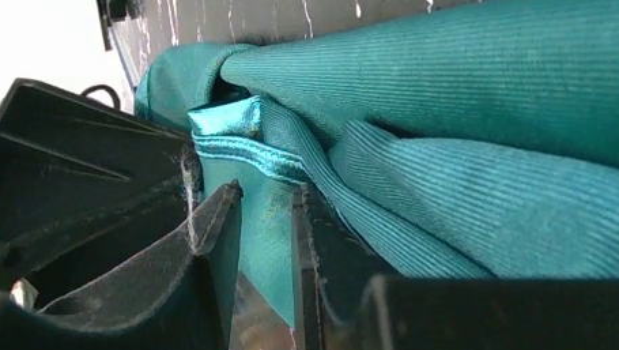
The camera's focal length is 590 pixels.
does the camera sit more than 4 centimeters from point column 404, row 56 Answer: yes
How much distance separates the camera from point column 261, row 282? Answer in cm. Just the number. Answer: 18.6
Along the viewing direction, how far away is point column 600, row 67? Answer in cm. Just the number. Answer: 6.2
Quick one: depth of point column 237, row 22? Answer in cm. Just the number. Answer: 19.7
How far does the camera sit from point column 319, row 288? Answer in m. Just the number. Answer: 0.085
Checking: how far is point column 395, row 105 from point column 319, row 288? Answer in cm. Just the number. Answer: 3.6
